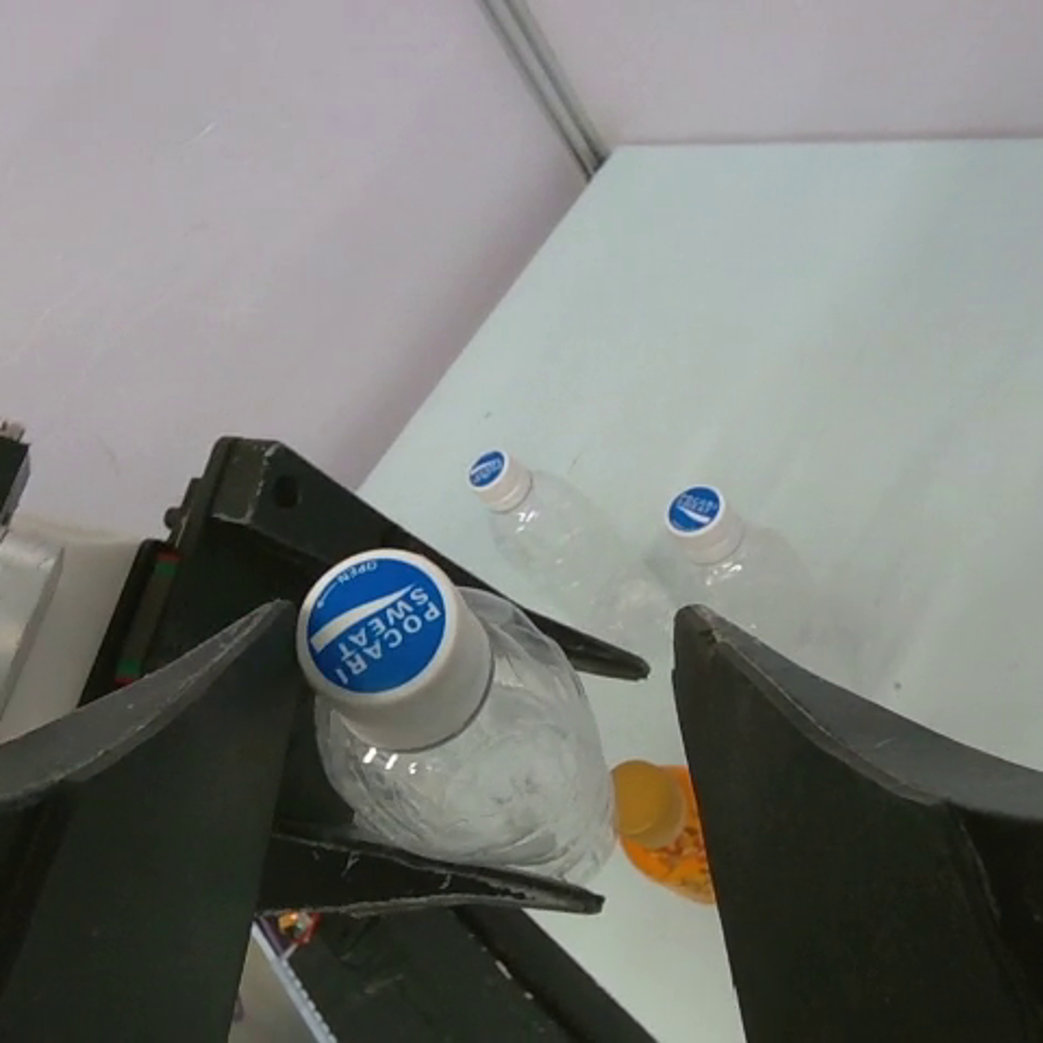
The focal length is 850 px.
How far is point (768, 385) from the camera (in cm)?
67.4
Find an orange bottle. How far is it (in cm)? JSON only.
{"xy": [657, 805], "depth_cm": 42.3}
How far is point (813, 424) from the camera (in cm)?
63.0
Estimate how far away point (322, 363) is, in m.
0.908
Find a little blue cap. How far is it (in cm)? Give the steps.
Location: (705, 526)
Opposite edges: (681, 491), (724, 556)
Apparent span = sqrt((724 - 681)^2 + (556 - 491)^2) = 78 px
Real span ≈ 3.6 cm
Depth = focal length * real span / apparent span = 850 * 3.6 / 78 = 39.2 cm
